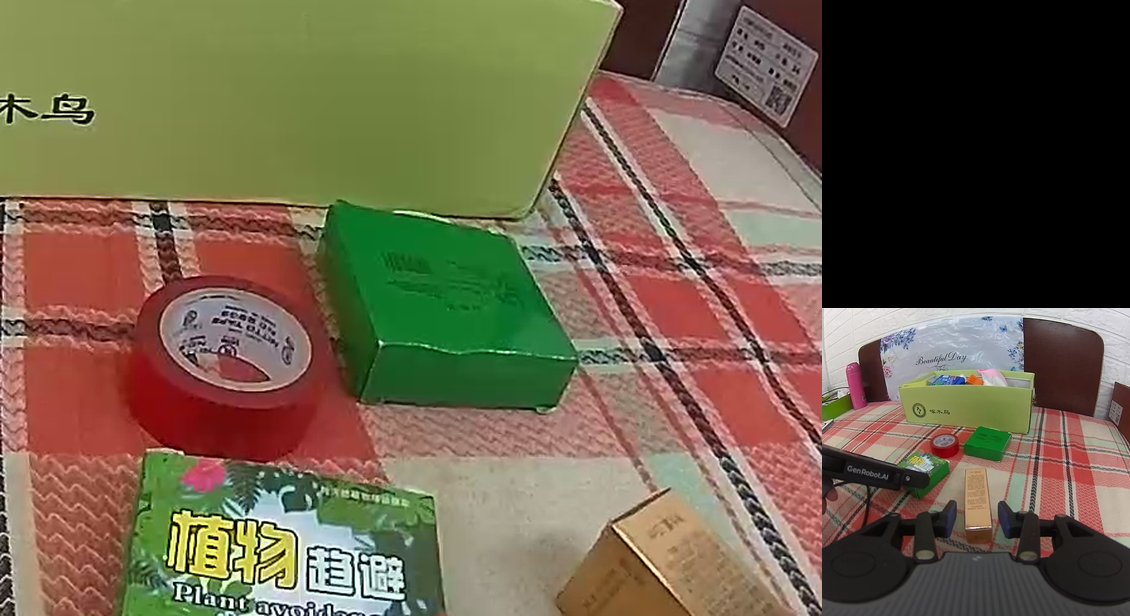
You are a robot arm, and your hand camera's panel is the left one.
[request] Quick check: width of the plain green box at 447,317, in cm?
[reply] A gripper closing on the plain green box at 447,317 needs an opening of about 6.4 centimetres.
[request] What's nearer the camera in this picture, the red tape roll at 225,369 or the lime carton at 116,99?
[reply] In the depth comparison of the red tape roll at 225,369 and the lime carton at 116,99, the closer one is the red tape roll.
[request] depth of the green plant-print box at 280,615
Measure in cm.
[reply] Seen from the camera, the green plant-print box at 280,615 lies at a depth of 15.5 centimetres.
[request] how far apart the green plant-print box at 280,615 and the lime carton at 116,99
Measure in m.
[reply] As the crow flies, the green plant-print box at 280,615 to the lime carton at 116,99 is 0.160 metres.
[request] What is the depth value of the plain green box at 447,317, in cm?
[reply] The estimated depth of the plain green box at 447,317 from the camera is 24.1 centimetres.
